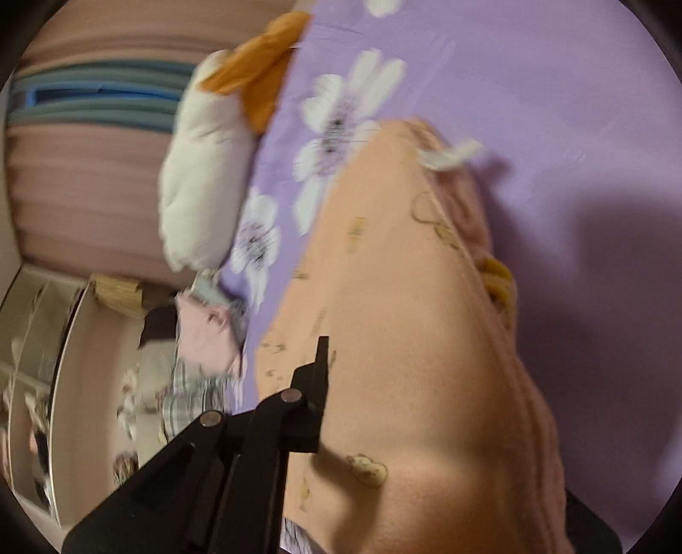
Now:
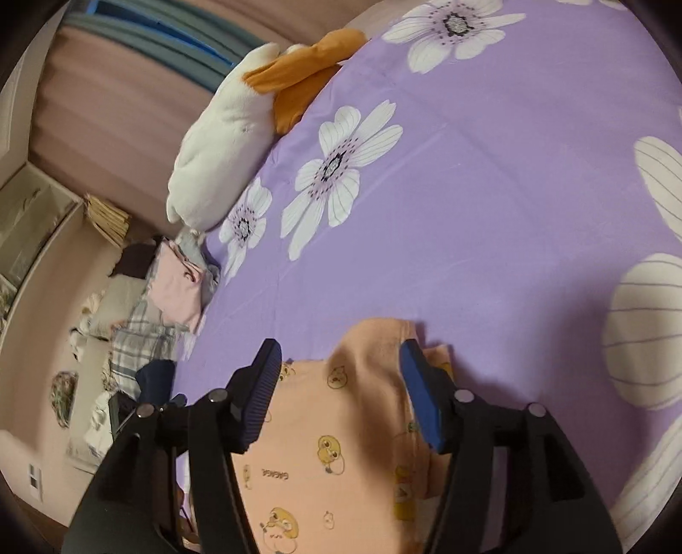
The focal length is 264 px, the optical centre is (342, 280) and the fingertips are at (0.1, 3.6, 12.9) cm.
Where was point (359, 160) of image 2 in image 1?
[367, 110]
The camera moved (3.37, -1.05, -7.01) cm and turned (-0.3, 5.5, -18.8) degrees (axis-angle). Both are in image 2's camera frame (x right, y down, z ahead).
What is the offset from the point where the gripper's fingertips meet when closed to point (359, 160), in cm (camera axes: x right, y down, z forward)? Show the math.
In image 1: (367, 110)
Lens distortion: too large to triangulate
Depth ≈ 28.5 cm
Right of the camera ≈ 2.0 cm
Down from the camera ≈ -13.9 cm
Offset = (right, down, depth) - fingertips = (2.0, -13.9, 28.5) - (0.1, 3.6, 12.9) = (1.9, -17.5, 15.6) cm
Would the fingertips close on that exact spot? no
